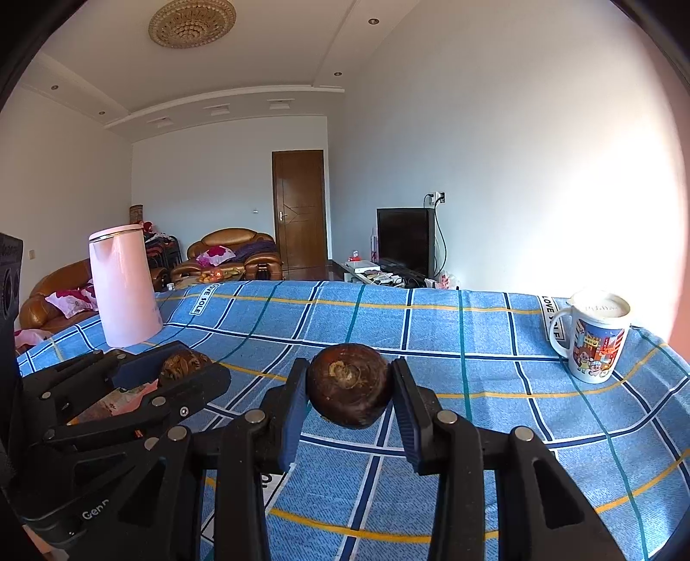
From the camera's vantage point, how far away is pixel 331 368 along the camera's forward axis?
0.358 feet

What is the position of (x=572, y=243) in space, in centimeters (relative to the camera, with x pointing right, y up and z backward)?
(91.4, 21.9, -77.5)

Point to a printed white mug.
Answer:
[597, 336]

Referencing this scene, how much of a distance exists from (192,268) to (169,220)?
137.3 cm

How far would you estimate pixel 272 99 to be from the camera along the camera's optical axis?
3001mm

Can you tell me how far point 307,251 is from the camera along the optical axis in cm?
454.2

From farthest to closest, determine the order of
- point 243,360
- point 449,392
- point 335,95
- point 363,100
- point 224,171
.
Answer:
point 224,171, point 335,95, point 363,100, point 243,360, point 449,392

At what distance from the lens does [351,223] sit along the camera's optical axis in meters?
3.461

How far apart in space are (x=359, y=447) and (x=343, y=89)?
4082 mm

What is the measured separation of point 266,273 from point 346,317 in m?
3.119

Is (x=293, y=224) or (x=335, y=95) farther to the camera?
(x=293, y=224)

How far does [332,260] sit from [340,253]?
21.35 inches

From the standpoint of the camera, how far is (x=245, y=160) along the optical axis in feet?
12.137

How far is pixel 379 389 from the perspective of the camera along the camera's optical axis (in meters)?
0.104

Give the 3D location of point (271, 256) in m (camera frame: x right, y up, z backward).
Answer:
(-1.014, 0.544, -3.377)

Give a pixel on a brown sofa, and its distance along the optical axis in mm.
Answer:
(228, 238), 3598 mm

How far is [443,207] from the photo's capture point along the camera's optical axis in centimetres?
159.3

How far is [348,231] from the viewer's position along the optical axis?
360.3cm

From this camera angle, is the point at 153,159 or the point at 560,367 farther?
the point at 153,159
